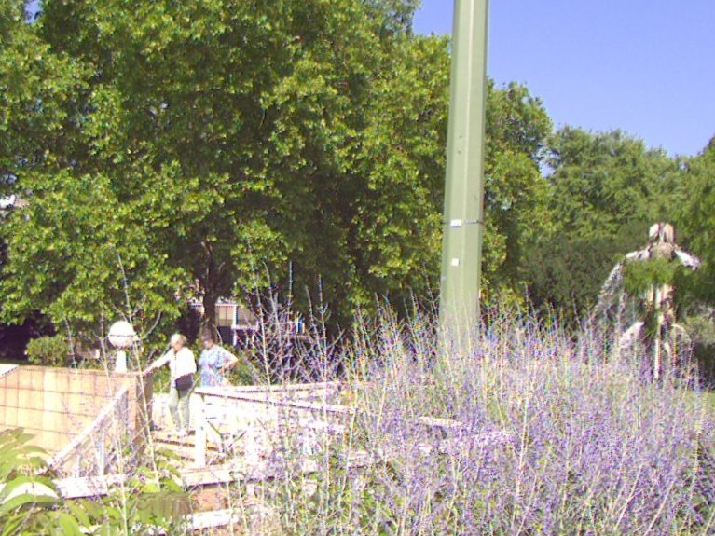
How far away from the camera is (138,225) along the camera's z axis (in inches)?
1116

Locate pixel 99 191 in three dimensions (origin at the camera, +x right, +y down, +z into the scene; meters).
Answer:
(-8.13, -2.39, 28.43)

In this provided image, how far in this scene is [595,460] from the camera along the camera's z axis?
3061 mm

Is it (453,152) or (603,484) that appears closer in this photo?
(603,484)

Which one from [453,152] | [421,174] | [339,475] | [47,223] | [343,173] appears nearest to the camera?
[339,475]

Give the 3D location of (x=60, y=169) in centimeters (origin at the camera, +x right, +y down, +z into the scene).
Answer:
(-918, -302, 2771)

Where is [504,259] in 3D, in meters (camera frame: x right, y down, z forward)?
(8.80, -0.37, 60.96)

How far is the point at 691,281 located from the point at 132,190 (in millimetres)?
21796

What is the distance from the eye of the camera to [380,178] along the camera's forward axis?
109 ft

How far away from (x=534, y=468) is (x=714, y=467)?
2.99 ft

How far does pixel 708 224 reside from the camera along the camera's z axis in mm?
36861

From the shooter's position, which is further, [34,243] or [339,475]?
[34,243]

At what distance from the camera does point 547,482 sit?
2.76 m

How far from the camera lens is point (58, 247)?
86.3 ft

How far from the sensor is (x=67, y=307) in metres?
25.3

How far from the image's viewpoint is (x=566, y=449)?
9.24 feet

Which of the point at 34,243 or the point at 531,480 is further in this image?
the point at 34,243

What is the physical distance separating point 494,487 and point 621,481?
39 cm

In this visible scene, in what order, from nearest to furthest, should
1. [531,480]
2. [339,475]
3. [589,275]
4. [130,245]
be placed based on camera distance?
[531,480] < [339,475] < [130,245] < [589,275]

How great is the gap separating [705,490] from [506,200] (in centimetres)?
5586

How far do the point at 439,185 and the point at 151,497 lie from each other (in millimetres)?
4548

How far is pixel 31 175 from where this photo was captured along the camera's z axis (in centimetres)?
2854

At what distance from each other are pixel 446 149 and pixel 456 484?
7.24 meters
